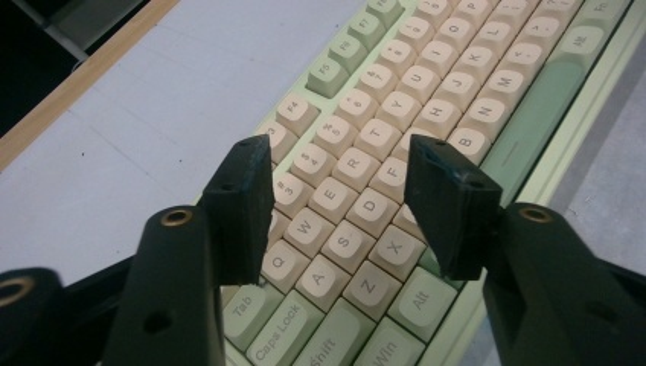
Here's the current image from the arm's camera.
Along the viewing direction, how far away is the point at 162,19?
34.2 centimeters.
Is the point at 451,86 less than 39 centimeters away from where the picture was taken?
Yes.
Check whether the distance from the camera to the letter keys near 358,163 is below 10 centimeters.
No.
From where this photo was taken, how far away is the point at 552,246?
6.6 centimeters.
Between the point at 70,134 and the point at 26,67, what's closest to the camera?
The point at 70,134.
